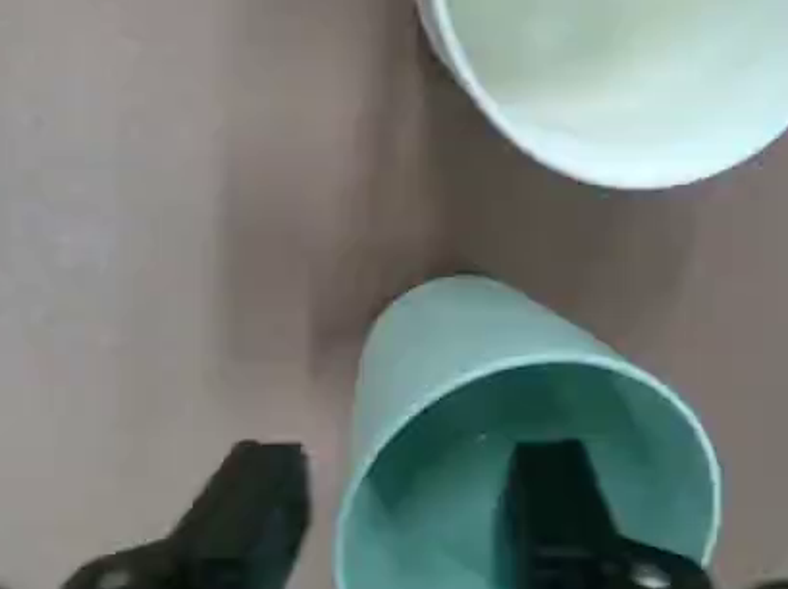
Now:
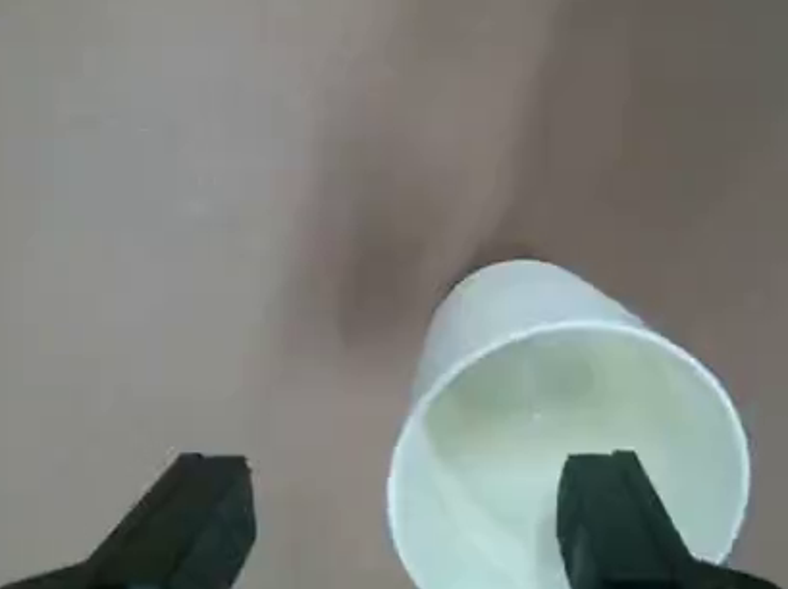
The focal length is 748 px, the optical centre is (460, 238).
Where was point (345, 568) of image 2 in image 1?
[347, 309]
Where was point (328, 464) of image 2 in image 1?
[311, 173]
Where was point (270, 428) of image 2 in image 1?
[234, 131]
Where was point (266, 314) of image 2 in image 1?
out of view
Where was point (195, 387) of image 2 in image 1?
[133, 84]
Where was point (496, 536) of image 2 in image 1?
[545, 127]
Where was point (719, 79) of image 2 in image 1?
out of view
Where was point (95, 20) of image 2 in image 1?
out of view
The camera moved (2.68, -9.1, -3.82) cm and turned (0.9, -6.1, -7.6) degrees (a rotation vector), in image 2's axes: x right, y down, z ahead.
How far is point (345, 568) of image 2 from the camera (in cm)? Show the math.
Same point in image 1: (347, 309)
Lens distortion: small
With the camera's turn undone = (347, 309) rotated by (-0.9, 6.1, 7.6) degrees = (418, 310)
Shift in y = 310 - 568 = -258 px
Pixels from centre = 310 - 238 = 72 px
Depth = (focal length * move down - pixels from centre * move ahead) / shift = (748 * (-9.1) - 72 * (-3.82)) / (-258) = (-6806.8 - (-275.04)) / (-258) = -6531.76 / (-258) = 25.3 cm
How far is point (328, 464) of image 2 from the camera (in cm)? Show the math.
Same point in image 1: (311, 173)
Lens distortion: small
With the camera's turn undone = (311, 173) rotated by (-0.9, 6.1, 7.6) degrees = (401, 172)
Shift in y = 172 - 464 = -292 px
Pixels from centre = 172 - 238 = -66 px
Depth = (focal length * move down - pixels from centre * move ahead) / shift = (748 * (-9.1) - (-66) * (-3.82)) / (-292) = (-6806.8 - 252.12) / (-292) = -7058.92 / (-292) = 24.2 cm
